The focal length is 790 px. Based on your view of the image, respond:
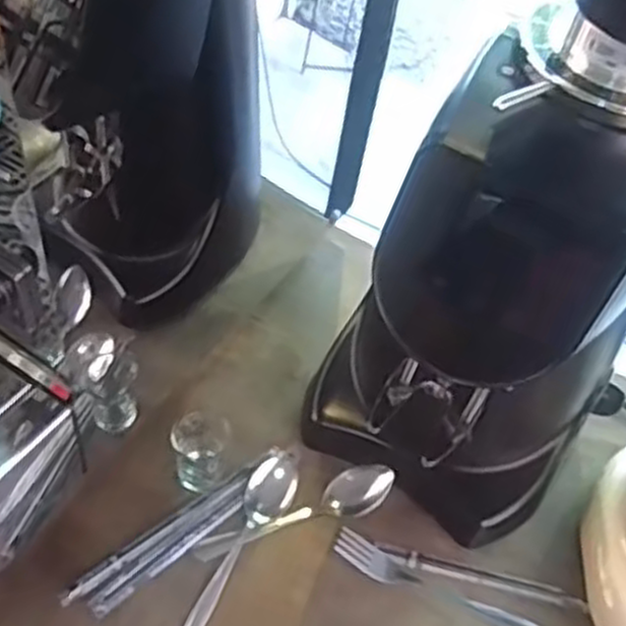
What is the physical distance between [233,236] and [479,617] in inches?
15.79

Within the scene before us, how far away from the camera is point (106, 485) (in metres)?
0.63

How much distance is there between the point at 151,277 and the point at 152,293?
14mm

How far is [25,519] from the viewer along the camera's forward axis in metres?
0.60

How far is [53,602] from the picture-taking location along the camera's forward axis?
0.56 metres

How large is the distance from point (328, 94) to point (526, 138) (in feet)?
3.55

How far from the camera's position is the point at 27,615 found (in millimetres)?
556

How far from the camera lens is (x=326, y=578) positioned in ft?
1.99

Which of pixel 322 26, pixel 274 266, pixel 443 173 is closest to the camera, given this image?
pixel 443 173

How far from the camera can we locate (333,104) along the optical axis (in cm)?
150.1

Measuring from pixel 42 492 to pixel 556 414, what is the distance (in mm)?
406

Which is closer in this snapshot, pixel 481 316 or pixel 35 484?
pixel 481 316

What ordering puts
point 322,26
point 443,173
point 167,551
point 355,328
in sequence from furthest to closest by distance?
point 322,26 > point 355,328 > point 167,551 > point 443,173

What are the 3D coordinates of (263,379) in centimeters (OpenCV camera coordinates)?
(-4.6, 6.1, 72.0)

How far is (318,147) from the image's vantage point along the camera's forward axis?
1.53 meters

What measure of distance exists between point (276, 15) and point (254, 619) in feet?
4.04

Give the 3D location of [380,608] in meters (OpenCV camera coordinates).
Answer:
(0.051, 0.224, 0.594)

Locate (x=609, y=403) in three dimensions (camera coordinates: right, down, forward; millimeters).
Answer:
(230, 72, 639)

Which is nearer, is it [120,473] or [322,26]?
[120,473]

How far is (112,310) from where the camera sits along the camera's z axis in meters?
0.74

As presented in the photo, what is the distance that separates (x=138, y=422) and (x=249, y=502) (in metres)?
0.12

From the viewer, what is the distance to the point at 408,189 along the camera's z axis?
45.1cm

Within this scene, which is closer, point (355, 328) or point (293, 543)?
point (293, 543)
